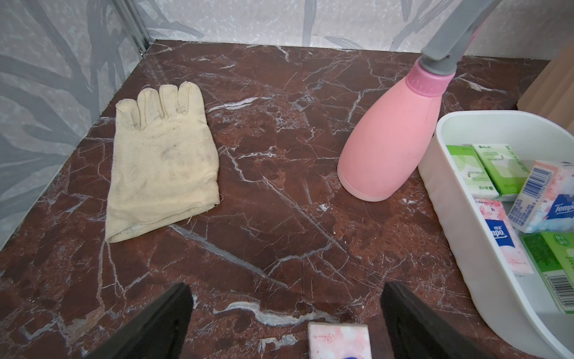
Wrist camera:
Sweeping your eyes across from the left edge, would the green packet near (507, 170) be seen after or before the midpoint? after
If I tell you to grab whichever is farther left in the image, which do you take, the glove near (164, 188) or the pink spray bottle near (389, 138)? the glove
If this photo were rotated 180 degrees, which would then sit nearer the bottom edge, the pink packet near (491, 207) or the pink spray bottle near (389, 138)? the pink spray bottle
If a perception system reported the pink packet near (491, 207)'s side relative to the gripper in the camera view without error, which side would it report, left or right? right
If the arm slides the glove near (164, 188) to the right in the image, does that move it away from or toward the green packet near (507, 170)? toward
